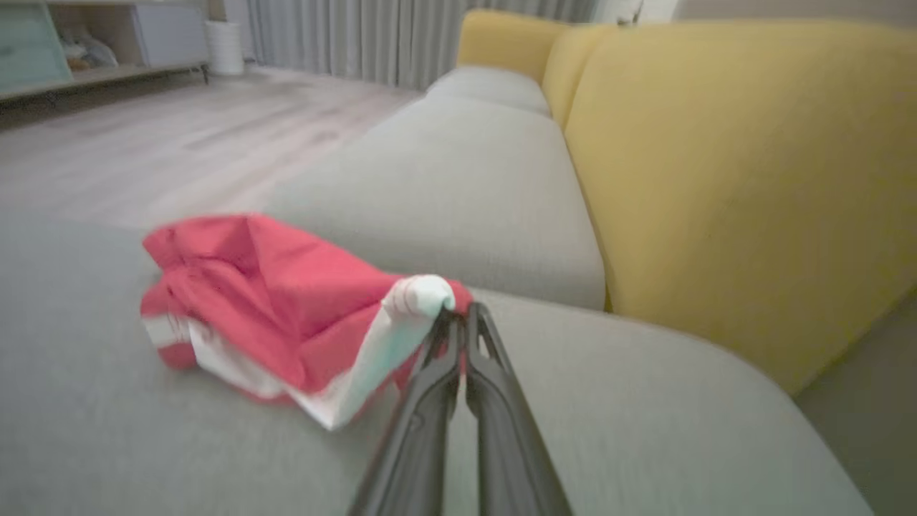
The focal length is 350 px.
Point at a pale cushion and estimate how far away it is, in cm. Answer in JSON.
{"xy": [679, 436], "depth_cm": 26.1}
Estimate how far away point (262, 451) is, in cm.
20.1
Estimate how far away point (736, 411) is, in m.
0.297
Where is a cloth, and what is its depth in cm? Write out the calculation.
Pixel: (269, 309)
Opposite edges: (262, 399), (318, 238)
Size in the image = sqrt((318 - 262)**2 + (399 - 238)**2) = 170 px
Real size ~ 11.2 cm
Distance from the camera = focal length * real size / size in the image = 350 * 11.2 / 170 = 23.1 cm
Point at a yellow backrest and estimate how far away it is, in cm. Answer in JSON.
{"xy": [740, 133], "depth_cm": 38.0}
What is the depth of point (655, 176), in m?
0.530
